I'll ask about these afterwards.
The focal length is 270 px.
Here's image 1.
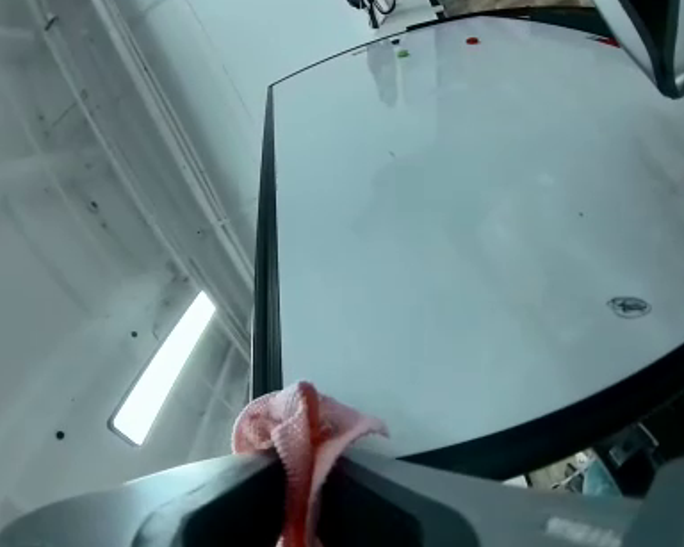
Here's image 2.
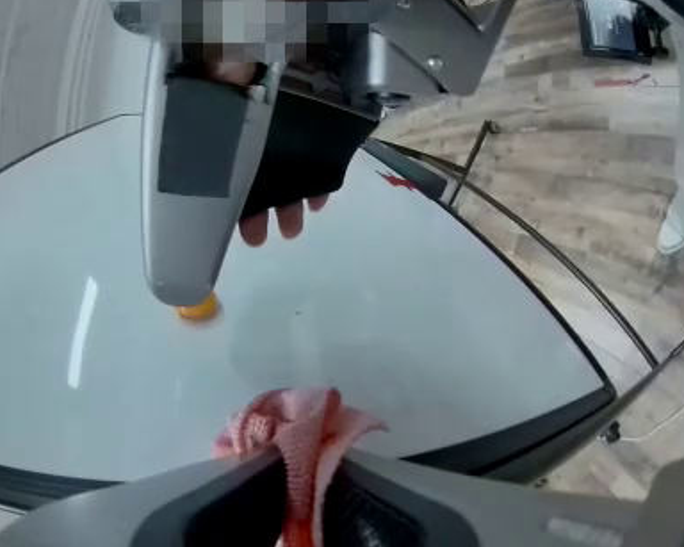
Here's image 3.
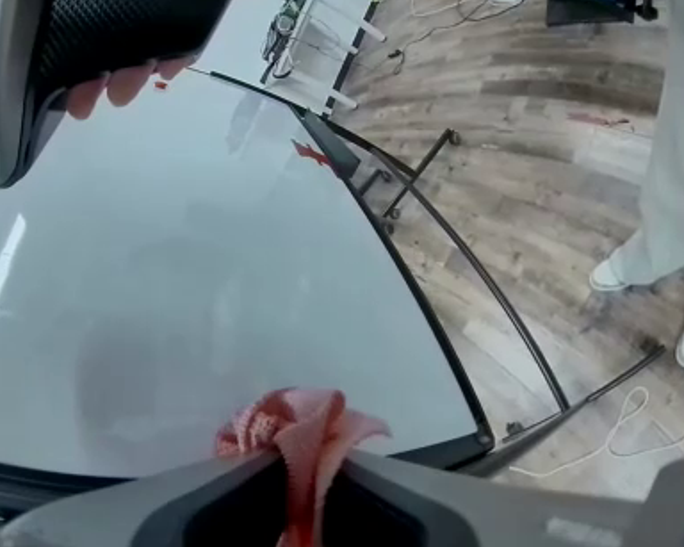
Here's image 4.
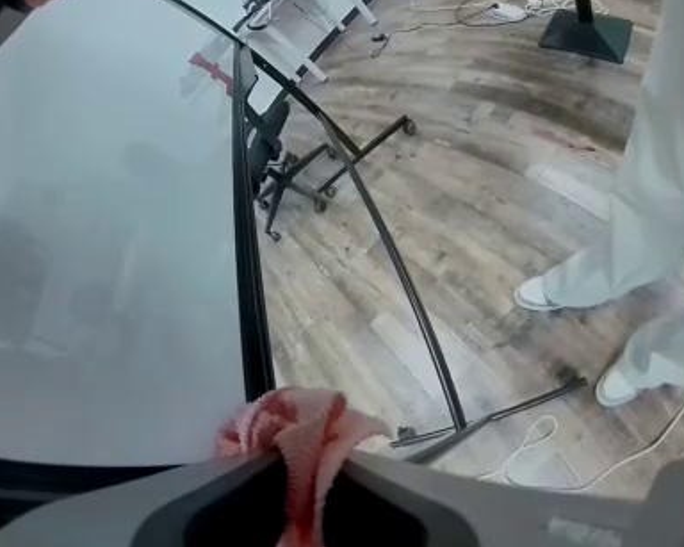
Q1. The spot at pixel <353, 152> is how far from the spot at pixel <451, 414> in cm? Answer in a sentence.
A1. In the real scene, the spot at pixel <451, 414> and the spot at pixel <353, 152> are separated by 110.0 cm, point to point.

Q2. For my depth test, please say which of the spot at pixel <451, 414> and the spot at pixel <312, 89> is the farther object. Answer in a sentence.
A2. Depth comparison of the spot at pixel <451, 414> and the spot at pixel <312, 89>: the farther is the spot at pixel <312, 89>.

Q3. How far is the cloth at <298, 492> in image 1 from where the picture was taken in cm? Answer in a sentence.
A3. The cloth at <298, 492> in image 1 has a depth from the camera of 7.5 cm.

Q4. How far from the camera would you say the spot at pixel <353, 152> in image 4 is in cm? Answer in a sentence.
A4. The range from the camera to the spot at pixel <353, 152> in image 4 is 121.0 cm.

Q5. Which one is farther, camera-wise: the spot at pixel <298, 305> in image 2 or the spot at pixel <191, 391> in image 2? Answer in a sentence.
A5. Given the spot at pixel <298, 305> in image 2 and the spot at pixel <191, 391> in image 2, the farther one from the lens is the spot at pixel <298, 305> in image 2.

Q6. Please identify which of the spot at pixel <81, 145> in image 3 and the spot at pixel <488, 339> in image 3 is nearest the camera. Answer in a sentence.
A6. Between the spot at pixel <81, 145> in image 3 and the spot at pixel <488, 339> in image 3, the one that comes first in depth is the spot at pixel <81, 145> in image 3.

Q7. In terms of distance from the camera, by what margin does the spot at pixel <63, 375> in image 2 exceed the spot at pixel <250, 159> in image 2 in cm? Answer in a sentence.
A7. The spot at pixel <63, 375> in image 2 is farther from the camera than the spot at pixel <250, 159> in image 2 by 2.2 cm.

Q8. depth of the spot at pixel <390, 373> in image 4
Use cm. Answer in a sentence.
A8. Measured from the camera, the spot at pixel <390, 373> in image 4 is 89.0 cm away.

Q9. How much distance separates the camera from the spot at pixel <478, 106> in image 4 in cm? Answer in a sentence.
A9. The spot at pixel <478, 106> in image 4 has a depth from the camera of 109.9 cm.

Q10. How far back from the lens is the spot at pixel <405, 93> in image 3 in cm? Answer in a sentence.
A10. The spot at pixel <405, 93> in image 3 appears at a camera distance of 165.6 cm.

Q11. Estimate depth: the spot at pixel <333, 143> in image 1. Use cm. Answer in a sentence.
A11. Looking through the camera, the spot at pixel <333, 143> in image 1 is about 32.9 cm away.

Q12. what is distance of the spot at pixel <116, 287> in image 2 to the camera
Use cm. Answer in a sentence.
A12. The camera sees the spot at pixel <116, 287> in image 2 at a depth of 15.0 cm.

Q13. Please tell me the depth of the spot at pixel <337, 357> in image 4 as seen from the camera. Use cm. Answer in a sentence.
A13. The distance from the camera to the spot at pixel <337, 357> in image 4 comes out to 100.9 cm.

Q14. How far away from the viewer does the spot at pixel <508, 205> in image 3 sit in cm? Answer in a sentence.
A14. The camera is separated from the spot at pixel <508, 205> in image 3 by 103.3 cm.

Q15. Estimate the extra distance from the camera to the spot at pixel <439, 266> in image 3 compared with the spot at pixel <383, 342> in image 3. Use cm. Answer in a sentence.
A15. Relative to the spot at pixel <383, 342> in image 3, the spot at pixel <439, 266> in image 3 is further back by 95.1 cm.

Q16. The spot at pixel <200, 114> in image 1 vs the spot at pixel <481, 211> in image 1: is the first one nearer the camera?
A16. No

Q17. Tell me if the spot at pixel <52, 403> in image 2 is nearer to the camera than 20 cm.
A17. Yes

